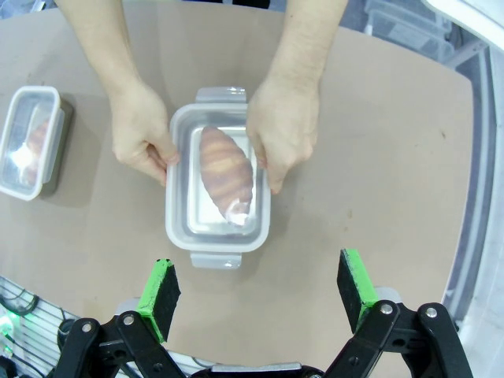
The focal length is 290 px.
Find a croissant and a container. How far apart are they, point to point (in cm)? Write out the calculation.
Croissant: pixel (224, 165), depth ~ 36.3 cm
Container: pixel (216, 239), depth ~ 39.7 cm
Difference in the image plane ~ 10.1 cm
Depth difference = 39.7 - 36.3 = 3.4 cm
Straight-line distance = sqrt(difference in the image plane**2 + depth difference**2) = sqrt(10.1**2 + 3.4**2) = 10.7 cm
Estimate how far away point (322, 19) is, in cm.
24.4
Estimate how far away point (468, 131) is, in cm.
41.4
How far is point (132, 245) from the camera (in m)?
0.418
